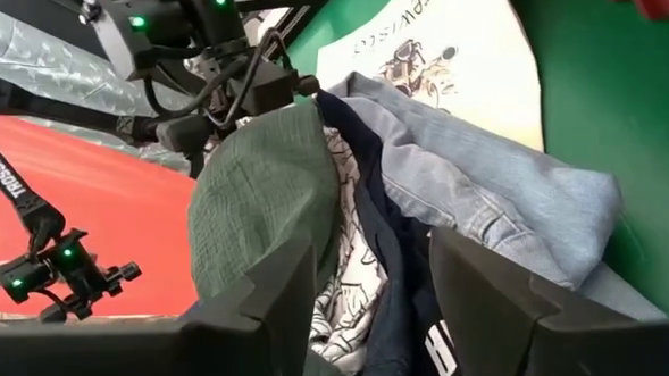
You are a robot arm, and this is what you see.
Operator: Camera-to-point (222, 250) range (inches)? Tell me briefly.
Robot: 11.4 in, roughly.
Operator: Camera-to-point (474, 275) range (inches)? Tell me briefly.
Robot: 3.1 in, roughly.
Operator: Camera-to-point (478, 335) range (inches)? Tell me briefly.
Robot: 3.0 in, roughly.
